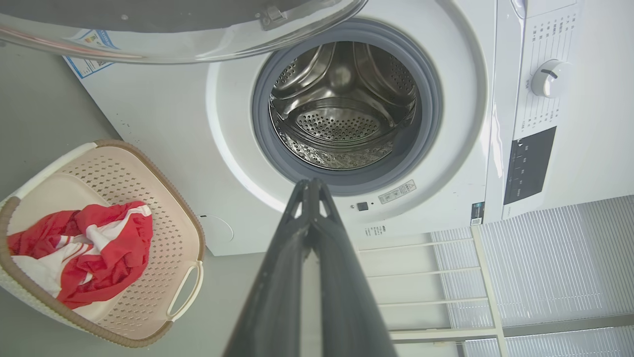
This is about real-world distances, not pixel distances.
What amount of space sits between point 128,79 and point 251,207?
34.4cm

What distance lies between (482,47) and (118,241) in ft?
2.082

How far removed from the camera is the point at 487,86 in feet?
1.247

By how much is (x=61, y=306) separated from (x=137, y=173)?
22.8cm

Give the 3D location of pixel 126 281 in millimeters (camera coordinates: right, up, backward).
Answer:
(-335, -196, -424)

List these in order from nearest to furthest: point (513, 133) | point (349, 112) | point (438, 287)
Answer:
point (513, 133), point (349, 112), point (438, 287)

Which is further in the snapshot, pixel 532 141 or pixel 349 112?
pixel 349 112

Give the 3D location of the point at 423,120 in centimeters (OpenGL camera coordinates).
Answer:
(19.7, 9.2, -43.8)

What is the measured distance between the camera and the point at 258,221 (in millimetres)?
601

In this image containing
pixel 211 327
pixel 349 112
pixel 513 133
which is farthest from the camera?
pixel 349 112

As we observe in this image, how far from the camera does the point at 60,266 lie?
1.056 ft

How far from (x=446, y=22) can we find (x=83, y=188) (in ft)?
2.196

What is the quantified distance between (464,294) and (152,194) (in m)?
2.059

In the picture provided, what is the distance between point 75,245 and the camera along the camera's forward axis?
339mm

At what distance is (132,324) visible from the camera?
1.289ft

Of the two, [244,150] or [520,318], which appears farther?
[520,318]

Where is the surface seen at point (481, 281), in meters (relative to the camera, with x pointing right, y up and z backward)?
(1.168, -0.769, -1.662)

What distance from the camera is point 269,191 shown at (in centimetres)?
56.2

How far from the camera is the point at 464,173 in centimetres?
46.8

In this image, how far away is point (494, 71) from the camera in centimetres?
37.0

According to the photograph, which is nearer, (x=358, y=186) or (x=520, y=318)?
(x=358, y=186)

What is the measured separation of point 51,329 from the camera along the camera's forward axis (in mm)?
357

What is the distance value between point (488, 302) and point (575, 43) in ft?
6.074
